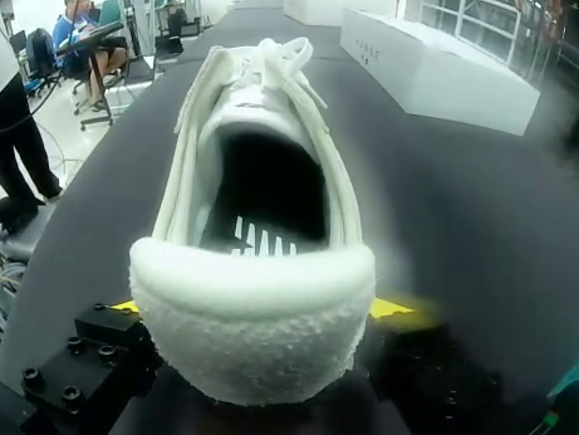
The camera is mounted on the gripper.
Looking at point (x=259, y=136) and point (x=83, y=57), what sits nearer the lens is point (x=259, y=136).
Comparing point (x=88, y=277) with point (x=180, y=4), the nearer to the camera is point (x=88, y=277).
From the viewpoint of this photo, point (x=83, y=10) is 1.15 metres away.
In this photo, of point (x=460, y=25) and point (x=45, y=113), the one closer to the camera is point (x=45, y=113).
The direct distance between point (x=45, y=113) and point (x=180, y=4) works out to 2.30 metres.
